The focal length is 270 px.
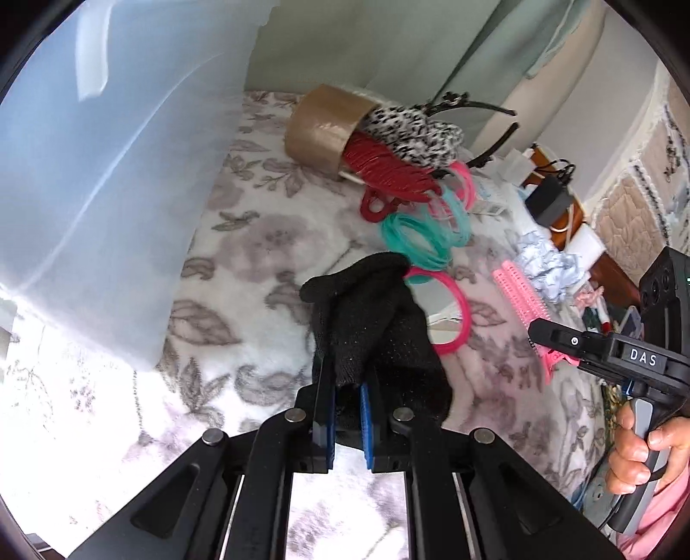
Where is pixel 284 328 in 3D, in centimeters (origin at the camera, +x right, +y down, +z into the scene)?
(-3.5, 2.3, 16.0)

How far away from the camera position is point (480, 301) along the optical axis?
0.707 feet

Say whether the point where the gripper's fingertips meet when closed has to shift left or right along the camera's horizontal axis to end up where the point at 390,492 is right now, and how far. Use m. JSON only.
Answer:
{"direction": "right", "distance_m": 0.030}

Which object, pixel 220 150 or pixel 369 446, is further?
pixel 220 150

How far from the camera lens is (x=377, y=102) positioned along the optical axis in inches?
7.50

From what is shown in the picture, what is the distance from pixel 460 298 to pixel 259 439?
0.192 meters

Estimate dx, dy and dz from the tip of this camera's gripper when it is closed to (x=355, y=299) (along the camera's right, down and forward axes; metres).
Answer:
(0.007, -0.031, 0.000)

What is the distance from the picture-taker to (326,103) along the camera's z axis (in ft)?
0.604

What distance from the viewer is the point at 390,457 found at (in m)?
0.064

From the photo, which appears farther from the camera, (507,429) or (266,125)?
(266,125)

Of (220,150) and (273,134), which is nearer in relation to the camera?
(220,150)

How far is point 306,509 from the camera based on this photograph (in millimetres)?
108

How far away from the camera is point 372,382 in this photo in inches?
3.69

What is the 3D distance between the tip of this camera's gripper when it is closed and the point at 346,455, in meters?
0.060

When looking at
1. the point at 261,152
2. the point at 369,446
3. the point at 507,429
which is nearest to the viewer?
the point at 369,446

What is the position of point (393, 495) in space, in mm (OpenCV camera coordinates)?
(31, 124, 122)

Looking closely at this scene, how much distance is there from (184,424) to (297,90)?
42.3 cm

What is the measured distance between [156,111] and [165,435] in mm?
158

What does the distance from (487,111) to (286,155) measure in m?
0.361

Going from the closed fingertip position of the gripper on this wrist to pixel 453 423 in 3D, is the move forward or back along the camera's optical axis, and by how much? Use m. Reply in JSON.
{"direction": "forward", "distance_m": 0.025}

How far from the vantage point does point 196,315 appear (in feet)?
0.486

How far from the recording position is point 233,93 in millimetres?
167

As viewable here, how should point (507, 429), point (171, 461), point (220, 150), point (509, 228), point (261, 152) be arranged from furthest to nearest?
point (509, 228) > point (261, 152) > point (220, 150) > point (507, 429) > point (171, 461)

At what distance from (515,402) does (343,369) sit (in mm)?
177

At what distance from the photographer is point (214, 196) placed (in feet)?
0.650

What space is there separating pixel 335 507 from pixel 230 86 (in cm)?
30.3

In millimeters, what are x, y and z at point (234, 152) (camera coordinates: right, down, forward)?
(-112, -145, 233)
